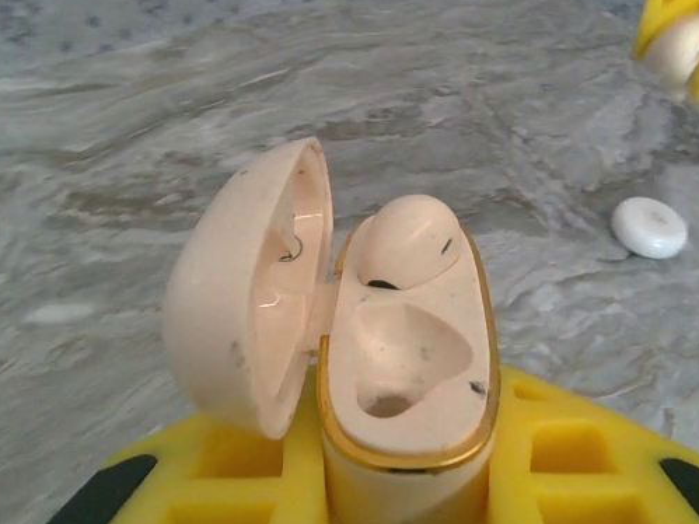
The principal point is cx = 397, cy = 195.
1. Could you estimate the x, y, z coordinates of the white disc relative to the camera? I'd like them in inches, and the axes are x right, y down, z forward.
6.6, 0.9, 14.4
